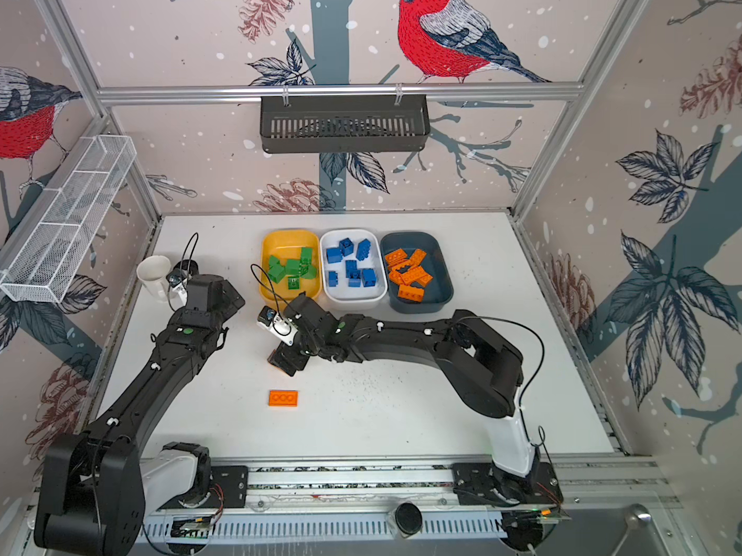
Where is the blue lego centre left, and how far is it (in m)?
(334, 254), 1.117 m
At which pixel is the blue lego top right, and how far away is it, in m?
(369, 276), 1.052 m
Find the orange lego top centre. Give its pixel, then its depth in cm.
(413, 293), 101.7 cm
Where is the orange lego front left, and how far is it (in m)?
(277, 397), 0.854 m
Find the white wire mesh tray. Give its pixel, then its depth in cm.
(98, 166), 91.5 cm
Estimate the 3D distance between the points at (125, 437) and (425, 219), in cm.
107.1
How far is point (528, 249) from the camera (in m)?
1.197
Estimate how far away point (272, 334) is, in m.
0.799
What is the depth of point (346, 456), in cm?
79.6
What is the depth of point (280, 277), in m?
1.060
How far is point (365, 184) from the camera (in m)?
1.214
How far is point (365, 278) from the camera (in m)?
1.055
